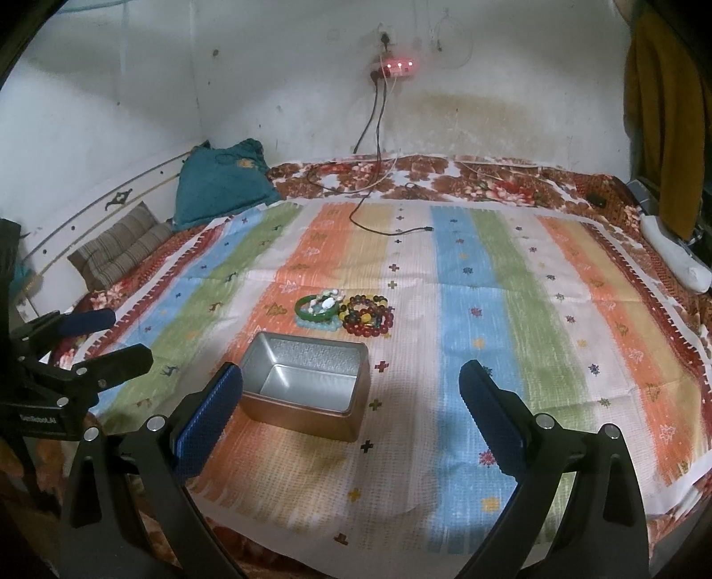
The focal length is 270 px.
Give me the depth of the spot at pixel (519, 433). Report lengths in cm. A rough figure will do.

6 cm

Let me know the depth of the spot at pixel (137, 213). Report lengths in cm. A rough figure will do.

75 cm

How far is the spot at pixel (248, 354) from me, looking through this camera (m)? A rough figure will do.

0.31 m

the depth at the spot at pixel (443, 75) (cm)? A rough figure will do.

76 cm

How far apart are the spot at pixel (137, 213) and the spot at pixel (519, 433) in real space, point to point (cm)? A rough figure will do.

114 cm

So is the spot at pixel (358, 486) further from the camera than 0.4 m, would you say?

no

